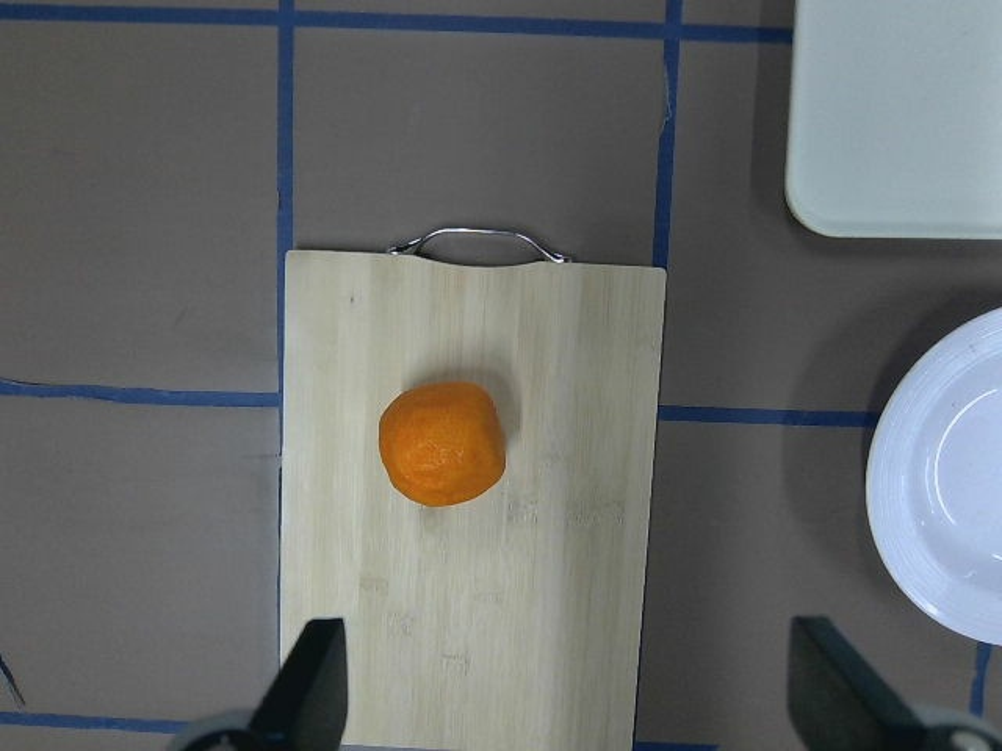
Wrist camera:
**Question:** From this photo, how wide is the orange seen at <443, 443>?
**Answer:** 7 centimeters

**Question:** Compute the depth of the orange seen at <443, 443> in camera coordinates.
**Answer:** 41 centimeters

